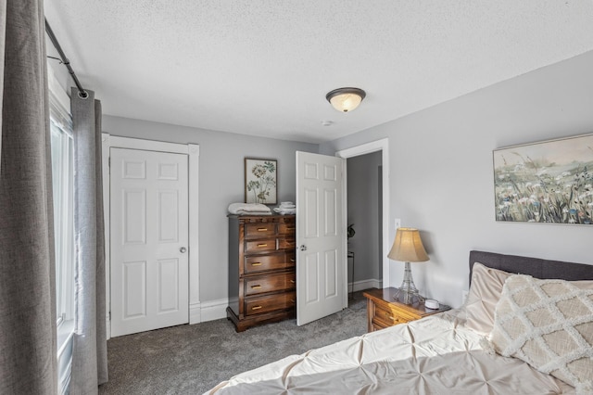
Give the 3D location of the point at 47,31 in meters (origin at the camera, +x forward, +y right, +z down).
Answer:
(1.58, -1.35, -0.90)

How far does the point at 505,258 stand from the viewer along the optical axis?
212cm

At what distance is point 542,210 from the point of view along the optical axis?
200 centimetres

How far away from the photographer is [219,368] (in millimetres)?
2520

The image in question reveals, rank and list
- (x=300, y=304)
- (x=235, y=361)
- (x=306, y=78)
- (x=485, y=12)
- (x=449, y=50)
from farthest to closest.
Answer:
1. (x=300, y=304)
2. (x=235, y=361)
3. (x=306, y=78)
4. (x=449, y=50)
5. (x=485, y=12)

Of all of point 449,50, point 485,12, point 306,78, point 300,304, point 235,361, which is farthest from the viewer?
point 300,304

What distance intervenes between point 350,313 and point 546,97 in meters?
2.98

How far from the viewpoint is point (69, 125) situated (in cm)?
210

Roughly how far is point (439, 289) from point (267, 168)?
251 cm

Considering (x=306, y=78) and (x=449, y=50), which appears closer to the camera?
(x=449, y=50)

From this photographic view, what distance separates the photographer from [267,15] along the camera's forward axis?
1496mm

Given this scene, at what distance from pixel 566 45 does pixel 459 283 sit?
1850 millimetres

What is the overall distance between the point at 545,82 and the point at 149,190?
370cm

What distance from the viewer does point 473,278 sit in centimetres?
210

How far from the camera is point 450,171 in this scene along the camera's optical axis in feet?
8.62

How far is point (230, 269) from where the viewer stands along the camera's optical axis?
370 centimetres

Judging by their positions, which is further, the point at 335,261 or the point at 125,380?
the point at 335,261

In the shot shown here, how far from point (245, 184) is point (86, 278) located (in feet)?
6.95

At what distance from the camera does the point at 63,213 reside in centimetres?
229

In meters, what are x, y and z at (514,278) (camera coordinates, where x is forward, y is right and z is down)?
(1.73, 1.30, 0.48)

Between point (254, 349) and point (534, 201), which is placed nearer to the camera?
point (534, 201)

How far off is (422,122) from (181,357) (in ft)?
10.6

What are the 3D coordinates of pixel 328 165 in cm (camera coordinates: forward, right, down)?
(383, 42, -42)
